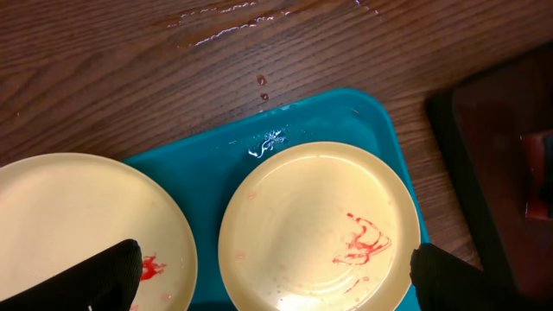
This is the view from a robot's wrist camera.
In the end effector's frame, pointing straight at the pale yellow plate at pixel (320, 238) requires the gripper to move down.
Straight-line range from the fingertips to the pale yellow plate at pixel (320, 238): 18.5 centimetres.
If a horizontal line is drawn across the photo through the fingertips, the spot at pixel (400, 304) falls below it.
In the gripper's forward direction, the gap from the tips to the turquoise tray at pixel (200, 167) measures 15.5 centimetres.
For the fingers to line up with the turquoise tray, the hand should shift 7.0 centimetres left.
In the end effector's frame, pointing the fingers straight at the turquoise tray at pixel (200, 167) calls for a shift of 7.0 centimetres left and 5.0 centimetres down.
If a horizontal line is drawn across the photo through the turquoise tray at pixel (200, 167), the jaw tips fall below it.
